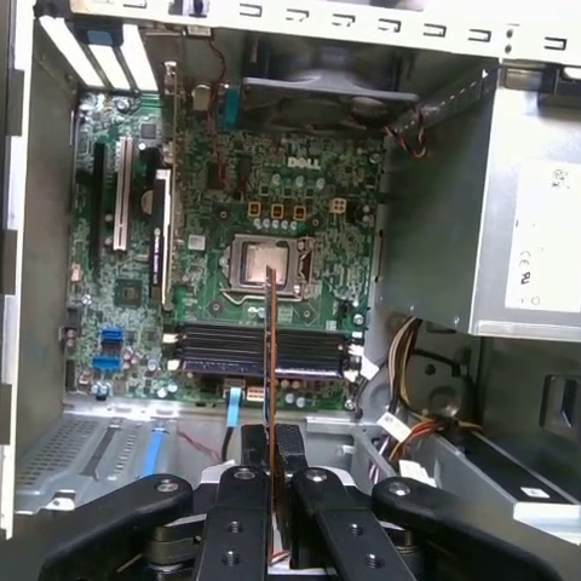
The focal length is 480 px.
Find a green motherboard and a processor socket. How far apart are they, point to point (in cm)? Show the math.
Green motherboard: at (282, 200), depth ≈ 38.6 cm
Processor socket: at (252, 253), depth ≈ 38.4 cm
Offset in the image plane ≈ 5.0 cm
Depth offset = 38.6 − 38.4 = 0.2 cm
Straight-line distance = √(offset in the image plane² + depth offset²) = √(5.0² + 0.2²) = 5.0 cm
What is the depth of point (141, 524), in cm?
10.0
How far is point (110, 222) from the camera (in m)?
0.377
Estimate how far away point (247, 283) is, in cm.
38.6
